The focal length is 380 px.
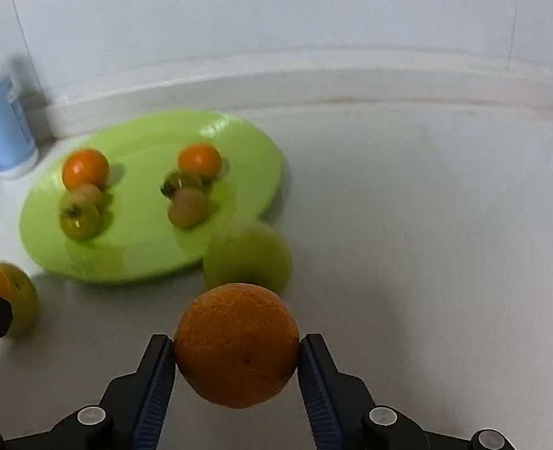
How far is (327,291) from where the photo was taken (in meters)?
0.227

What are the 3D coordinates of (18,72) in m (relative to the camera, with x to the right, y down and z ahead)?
(-0.299, -0.187, 0.346)

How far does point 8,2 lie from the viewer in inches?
11.31

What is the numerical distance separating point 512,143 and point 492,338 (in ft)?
0.861

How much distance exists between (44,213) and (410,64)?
40.9 cm

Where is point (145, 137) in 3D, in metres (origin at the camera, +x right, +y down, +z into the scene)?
(-0.128, -0.087, 0.352)

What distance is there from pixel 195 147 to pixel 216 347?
214 mm

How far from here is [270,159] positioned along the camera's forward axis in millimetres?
298

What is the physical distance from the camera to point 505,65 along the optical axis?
1.323ft

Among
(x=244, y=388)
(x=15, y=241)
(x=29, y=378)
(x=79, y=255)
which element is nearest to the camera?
(x=244, y=388)

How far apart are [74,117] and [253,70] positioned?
215mm

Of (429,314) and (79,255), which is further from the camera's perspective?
(79,255)

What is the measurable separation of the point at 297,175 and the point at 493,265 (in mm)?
171

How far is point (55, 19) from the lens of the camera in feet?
1.039

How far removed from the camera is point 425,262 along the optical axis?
0.787 feet

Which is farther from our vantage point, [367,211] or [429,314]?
[367,211]

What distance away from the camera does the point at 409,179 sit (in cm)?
30.7

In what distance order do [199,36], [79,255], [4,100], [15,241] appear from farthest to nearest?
[199,36] > [4,100] > [15,241] > [79,255]

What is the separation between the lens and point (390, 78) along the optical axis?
401mm

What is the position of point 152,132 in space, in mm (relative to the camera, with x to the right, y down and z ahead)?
(-121, -93, 355)

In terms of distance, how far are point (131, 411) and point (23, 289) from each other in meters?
0.168

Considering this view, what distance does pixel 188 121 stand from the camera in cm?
35.9

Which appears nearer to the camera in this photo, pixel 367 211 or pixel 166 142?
pixel 367 211
